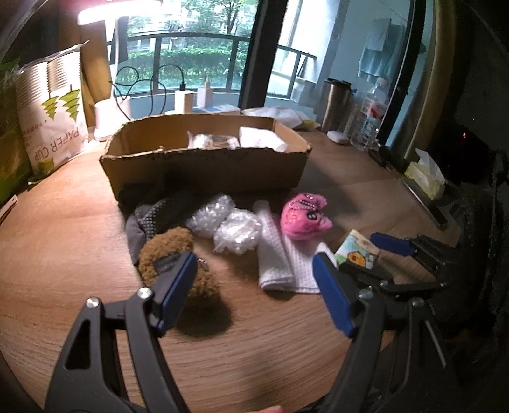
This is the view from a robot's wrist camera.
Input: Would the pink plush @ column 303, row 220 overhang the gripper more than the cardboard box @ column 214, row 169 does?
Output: no
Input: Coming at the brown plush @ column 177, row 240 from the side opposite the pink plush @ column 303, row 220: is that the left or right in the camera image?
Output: left
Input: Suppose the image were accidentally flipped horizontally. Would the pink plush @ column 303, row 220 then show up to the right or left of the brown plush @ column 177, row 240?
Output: left
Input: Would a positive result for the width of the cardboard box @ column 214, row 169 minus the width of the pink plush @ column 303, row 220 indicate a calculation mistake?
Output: no
